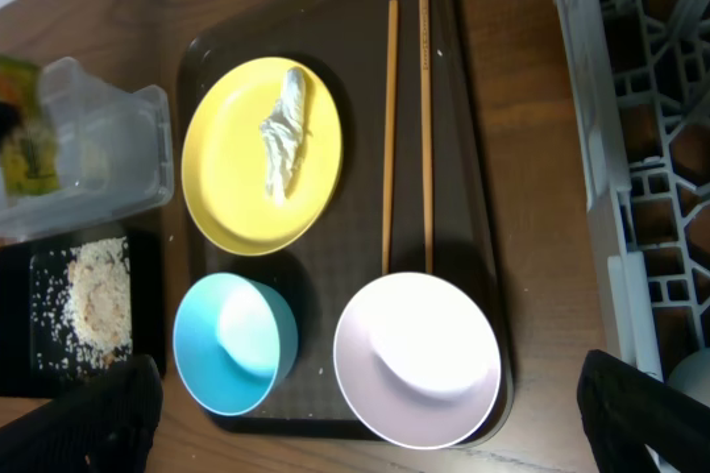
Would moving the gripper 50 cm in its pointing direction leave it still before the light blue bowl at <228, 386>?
No.
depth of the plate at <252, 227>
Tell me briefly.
It's about 41.2 cm away.
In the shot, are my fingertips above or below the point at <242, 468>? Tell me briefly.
In the shot, the fingertips are above the point at <242, 468>.
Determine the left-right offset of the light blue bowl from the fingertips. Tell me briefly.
12.4 cm left, approximately.
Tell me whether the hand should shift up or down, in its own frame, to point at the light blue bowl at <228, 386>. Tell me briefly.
You'd move down.
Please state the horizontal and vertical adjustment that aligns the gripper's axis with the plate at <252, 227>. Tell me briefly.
You'd move 10.7 cm left and 9.4 cm down.
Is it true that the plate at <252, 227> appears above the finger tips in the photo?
Yes.
